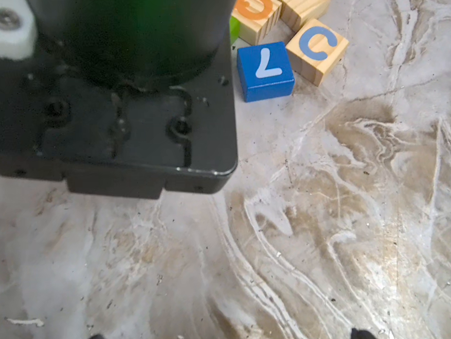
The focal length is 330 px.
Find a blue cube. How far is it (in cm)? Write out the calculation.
Position in the image: (265, 73)
Edge pixels: (261, 45), (270, 98)
Size in the image = sqrt((270 - 261)^2 + (98 - 45)^2) = 54 px
Real size ≈ 3.1 cm
Depth = focal length * real size / size in the image = 330 * 3.1 / 54 = 18.9 cm
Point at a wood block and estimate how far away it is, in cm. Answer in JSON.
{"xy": [256, 12], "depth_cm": 21.3}
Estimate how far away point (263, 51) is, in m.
0.201
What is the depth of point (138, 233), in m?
0.178
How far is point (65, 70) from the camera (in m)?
0.088
